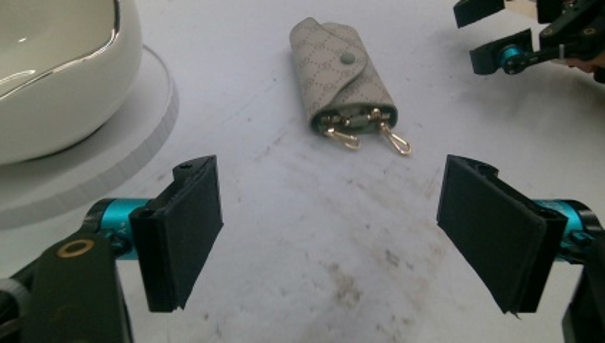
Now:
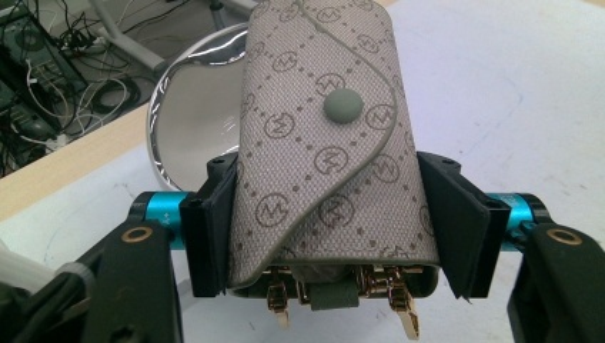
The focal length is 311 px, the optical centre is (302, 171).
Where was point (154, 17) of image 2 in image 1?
out of view
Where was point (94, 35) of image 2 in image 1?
out of view
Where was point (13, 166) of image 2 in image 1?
out of view
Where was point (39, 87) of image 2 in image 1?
out of view
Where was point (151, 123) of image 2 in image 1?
out of view
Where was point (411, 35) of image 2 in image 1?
out of view
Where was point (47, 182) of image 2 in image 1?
out of view
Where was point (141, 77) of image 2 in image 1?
out of view
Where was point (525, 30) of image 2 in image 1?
out of view
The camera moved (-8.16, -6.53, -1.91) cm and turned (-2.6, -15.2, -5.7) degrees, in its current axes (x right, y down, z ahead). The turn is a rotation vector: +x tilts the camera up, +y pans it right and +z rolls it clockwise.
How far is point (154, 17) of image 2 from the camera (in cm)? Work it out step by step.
Match in image 1: out of view, so can't triangulate
Depth by eye ≈ 165.2 cm
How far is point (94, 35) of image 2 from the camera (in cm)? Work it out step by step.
Match in image 1: out of view, so can't triangulate
Depth by eye ≈ 153.5 cm
